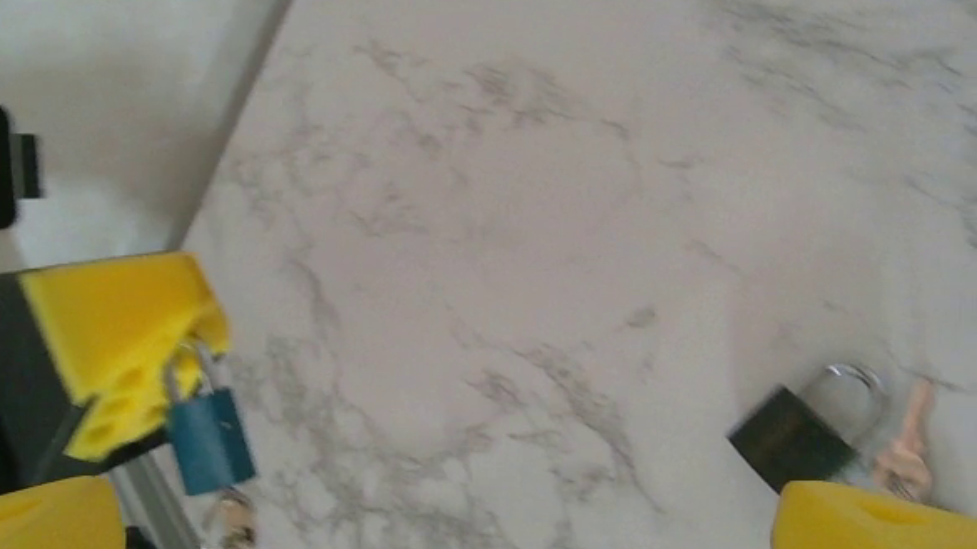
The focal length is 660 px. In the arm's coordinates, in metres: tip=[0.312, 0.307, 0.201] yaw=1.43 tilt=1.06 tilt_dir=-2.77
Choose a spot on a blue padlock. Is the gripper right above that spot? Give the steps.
Blue padlock: pixel (211, 431)
Going straight down, the gripper lands at: (813, 546)
Error right in the image ≈ -0.088 m
Error up in the image ≈ 0.024 m
Image right, in the arm's axes = (cos(yaw), sin(yaw)) = (cos(1.43), sin(1.43)) = (0.140, 0.990)
Image up, in the arm's axes = (-sin(yaw), cos(yaw)) = (-0.990, 0.140)
Move = error right × image right + error up × image up = -0.088 × (0.140, 0.990) + 0.024 × (-0.990, 0.140) = (-0.036, -0.084) m
Goal = tip + move = (0.312, 0.307) + (-0.036, -0.084) = (0.276, 0.223) m
Distance to move = √((-0.036)² + (-0.084)²) = 0.091 m
Lined up (within 0.02 m)? 0.091 ≥ 0.02, so no
